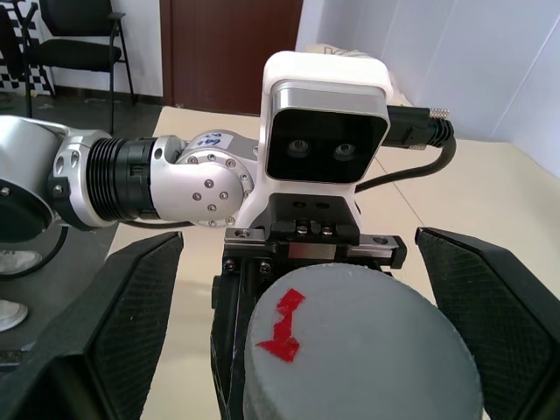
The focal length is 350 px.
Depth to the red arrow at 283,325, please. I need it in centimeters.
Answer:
7.1
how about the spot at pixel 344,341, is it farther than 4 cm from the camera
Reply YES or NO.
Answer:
YES
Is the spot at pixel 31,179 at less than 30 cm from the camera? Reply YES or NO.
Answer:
YES
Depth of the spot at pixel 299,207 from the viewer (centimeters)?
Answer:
14.3
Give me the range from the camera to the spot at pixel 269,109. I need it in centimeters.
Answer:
11.9
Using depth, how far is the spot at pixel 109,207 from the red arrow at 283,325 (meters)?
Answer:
0.185
